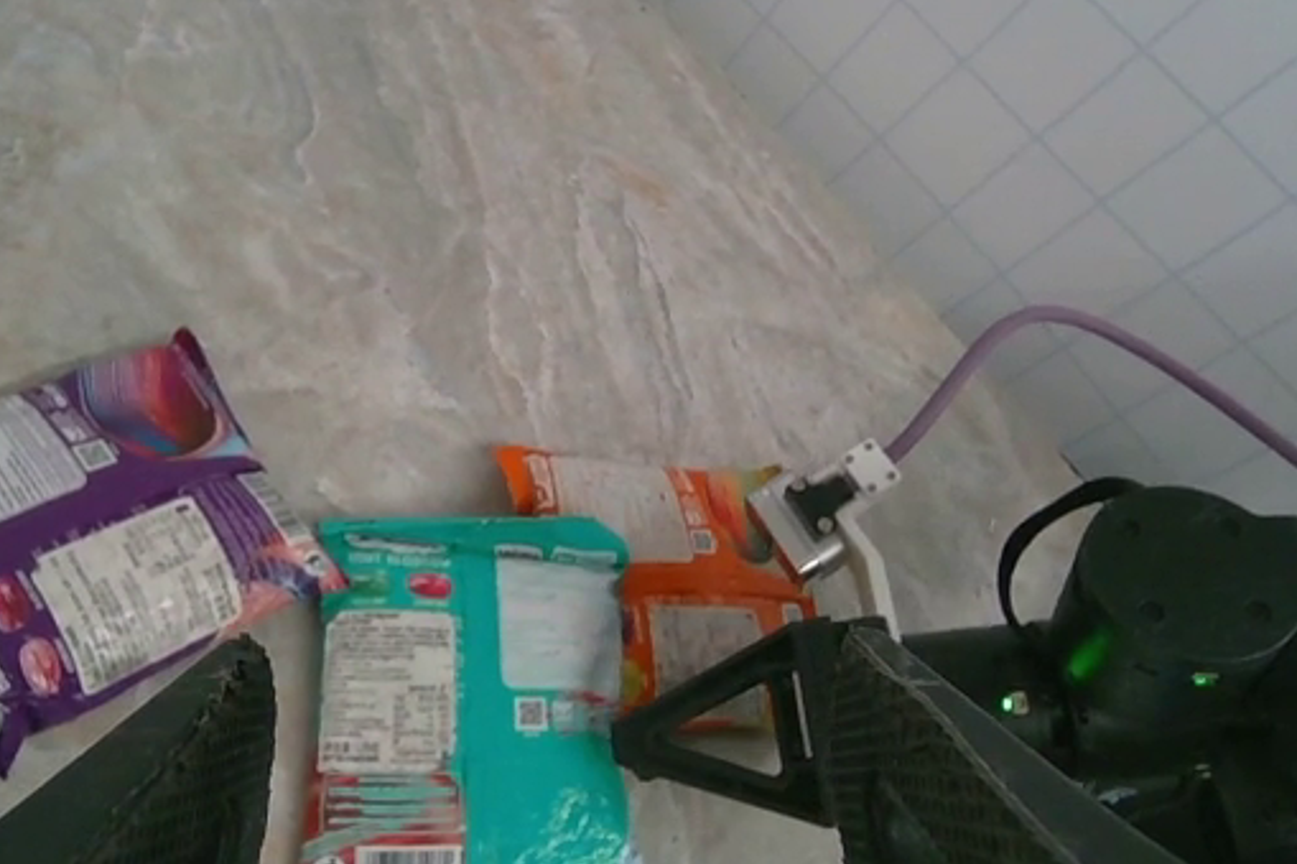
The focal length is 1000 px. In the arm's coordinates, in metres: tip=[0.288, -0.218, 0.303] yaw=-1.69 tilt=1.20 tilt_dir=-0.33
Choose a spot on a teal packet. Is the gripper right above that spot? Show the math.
Teal packet: pixel (467, 745)
Where the gripper would land: below the picture
Gap right in the picture ~ 0.105 m
Gap up in the picture ~ 0.078 m
Picture right, in the arm's axes = (cos(yaw), sin(yaw)) = (cos(-1.69), sin(-1.69)) = (-0.119, -0.993)
Picture up, in the arm's axes = (-sin(yaw), cos(yaw)) = (0.993, -0.119)
Move = gap right * picture right + gap up * picture up = 0.105 * (-0.119, -0.993) + 0.078 * (0.993, -0.119) = (0.065, -0.114) m
New position = tip + move = (0.288, -0.218) + (0.065, -0.114) = (0.353, -0.332) m
Distance to move = sqrt(0.065**2 + (-0.114)**2) = 0.131 m
Lined up (within 0.02 m)? 0.131 >= 0.02, so no
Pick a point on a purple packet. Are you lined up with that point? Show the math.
Purple packet: pixel (34, 544)
Where the gripper would land: below the picture
Gap right in the picture ~ -0.055 m
Gap up in the picture ~ 0.118 m
Picture right, in the arm's axes = (cos(yaw), sin(yaw)) = (cos(-1.69), sin(-1.69)) = (-0.119, -0.993)
Picture up, in the arm's axes = (-sin(yaw), cos(yaw)) = (0.993, -0.119)
Move = gap right * picture right + gap up * picture up = -0.055 * (-0.119, -0.993) + 0.118 * (0.993, -0.119) = (0.124, 0.041) m
New position = tip + move = (0.288, -0.218) + (0.124, 0.041) = (0.412, -0.177) m
Distance to move = sqrt(0.124**2 + 0.041**2) = 0.131 m
Lined up (within 0.02 m)? 0.131 >= 0.02, so no
